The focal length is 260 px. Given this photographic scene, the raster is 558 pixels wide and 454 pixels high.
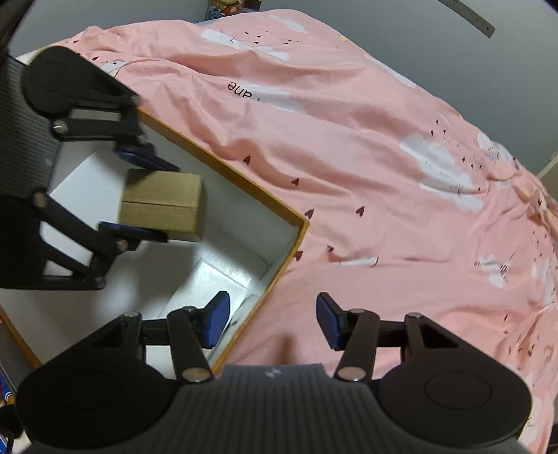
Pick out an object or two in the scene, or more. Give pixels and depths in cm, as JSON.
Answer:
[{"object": "pink duvet", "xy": [349, 155], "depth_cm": 37.0}]

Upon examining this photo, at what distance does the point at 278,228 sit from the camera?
0.230 metres

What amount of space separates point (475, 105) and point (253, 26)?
1457 millimetres

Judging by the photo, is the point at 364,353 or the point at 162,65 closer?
the point at 364,353

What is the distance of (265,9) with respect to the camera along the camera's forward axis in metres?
1.451

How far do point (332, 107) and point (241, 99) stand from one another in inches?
6.11

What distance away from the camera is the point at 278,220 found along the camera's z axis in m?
0.220

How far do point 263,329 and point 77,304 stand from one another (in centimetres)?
20.0

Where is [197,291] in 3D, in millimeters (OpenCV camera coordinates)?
(-82, 64, 251)

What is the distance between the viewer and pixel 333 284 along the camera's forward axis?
251mm

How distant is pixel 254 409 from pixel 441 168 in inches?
21.67

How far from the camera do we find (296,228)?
8.42 inches

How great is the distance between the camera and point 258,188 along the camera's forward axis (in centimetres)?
20.6

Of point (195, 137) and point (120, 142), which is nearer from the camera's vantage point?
point (120, 142)

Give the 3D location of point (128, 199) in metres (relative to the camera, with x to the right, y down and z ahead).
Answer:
(-0.106, -0.020, 0.164)

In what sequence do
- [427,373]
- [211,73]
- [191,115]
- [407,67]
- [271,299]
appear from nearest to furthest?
[427,373], [271,299], [191,115], [211,73], [407,67]

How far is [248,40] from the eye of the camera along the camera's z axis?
1.884 ft

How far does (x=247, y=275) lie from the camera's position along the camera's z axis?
0.910 feet
